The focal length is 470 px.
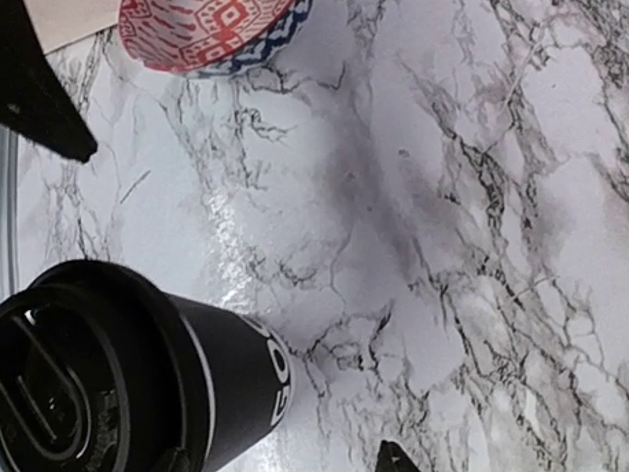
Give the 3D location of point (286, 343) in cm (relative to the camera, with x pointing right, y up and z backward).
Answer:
(-1.3, -5.2, -22.3)

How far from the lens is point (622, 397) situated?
16.9 centimetres

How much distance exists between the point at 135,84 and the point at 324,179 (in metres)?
0.156

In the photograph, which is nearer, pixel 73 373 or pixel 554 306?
pixel 73 373

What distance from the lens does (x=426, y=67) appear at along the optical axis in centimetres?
22.5

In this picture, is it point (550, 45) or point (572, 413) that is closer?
point (572, 413)

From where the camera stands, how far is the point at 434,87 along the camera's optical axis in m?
0.222

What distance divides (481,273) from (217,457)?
5.23 inches

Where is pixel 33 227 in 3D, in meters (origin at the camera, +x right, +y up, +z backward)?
(-0.202, 0.006, -0.301)

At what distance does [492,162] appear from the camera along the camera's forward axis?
206 millimetres

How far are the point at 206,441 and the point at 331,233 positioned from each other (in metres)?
0.127

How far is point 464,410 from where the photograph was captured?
191 mm

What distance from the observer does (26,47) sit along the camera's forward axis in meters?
0.100

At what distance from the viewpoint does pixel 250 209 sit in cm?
24.3

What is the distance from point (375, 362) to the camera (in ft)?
0.684

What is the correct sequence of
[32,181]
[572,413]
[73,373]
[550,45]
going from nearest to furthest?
[73,373] → [572,413] → [550,45] → [32,181]

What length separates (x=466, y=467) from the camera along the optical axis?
0.186 m

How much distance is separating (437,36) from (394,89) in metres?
0.038

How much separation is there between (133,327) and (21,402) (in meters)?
0.048

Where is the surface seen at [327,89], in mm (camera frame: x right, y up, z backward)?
(7, 76, -241)

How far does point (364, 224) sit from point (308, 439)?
4.16 inches

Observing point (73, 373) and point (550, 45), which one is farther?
point (550, 45)

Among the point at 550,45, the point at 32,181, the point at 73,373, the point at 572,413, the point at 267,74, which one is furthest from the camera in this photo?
the point at 32,181
